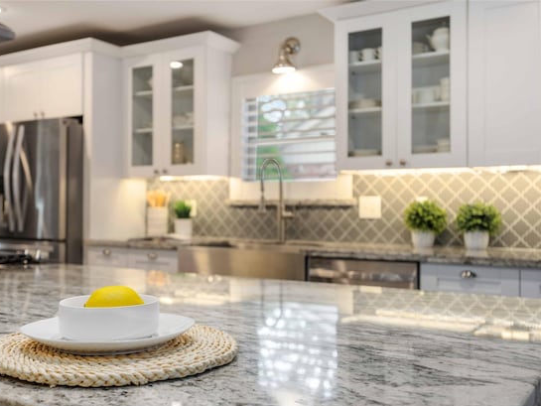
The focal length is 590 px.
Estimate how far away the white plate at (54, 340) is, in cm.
83.3
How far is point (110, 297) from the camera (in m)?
0.849
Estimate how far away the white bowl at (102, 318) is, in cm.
82.8
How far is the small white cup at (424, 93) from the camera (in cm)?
327.3
